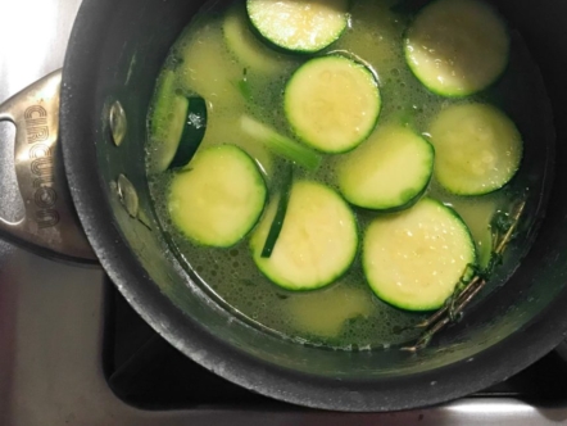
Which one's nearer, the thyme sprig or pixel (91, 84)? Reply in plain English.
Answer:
Between the thyme sprig and pixel (91, 84), the one more in the foreground is pixel (91, 84).
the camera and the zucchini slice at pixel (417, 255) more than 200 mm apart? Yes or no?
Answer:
yes
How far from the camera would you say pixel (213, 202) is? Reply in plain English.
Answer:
In camera coordinates, pixel (213, 202) has a depth of 457 mm.
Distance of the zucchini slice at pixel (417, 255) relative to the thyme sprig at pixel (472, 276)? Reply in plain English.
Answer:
The straight-line distance between the thyme sprig at pixel (472, 276) and the zucchini slice at pixel (417, 255) is 26 mm.
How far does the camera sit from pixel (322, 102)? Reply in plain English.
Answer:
The estimated depth of pixel (322, 102) from the camera is 472 mm.
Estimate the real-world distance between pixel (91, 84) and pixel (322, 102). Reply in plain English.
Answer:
The distance of pixel (91, 84) from pixel (322, 102) is about 125 mm.
